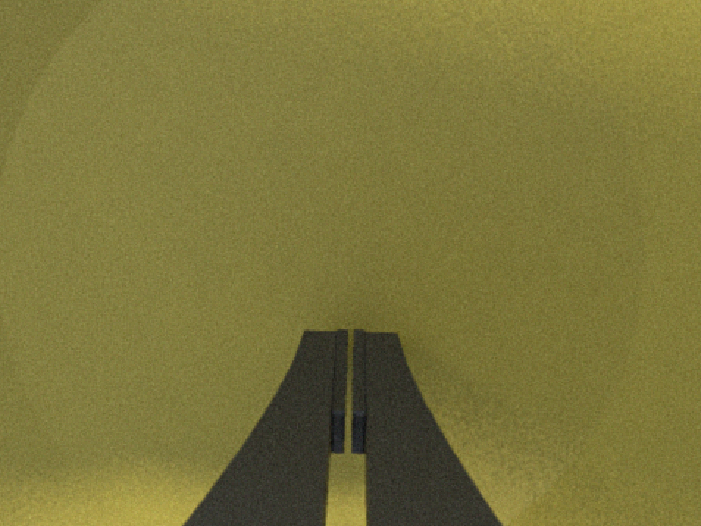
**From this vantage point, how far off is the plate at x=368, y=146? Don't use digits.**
fifteen centimetres

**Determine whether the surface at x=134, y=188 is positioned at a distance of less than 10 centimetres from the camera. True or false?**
false

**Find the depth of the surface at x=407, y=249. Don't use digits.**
fifteen centimetres

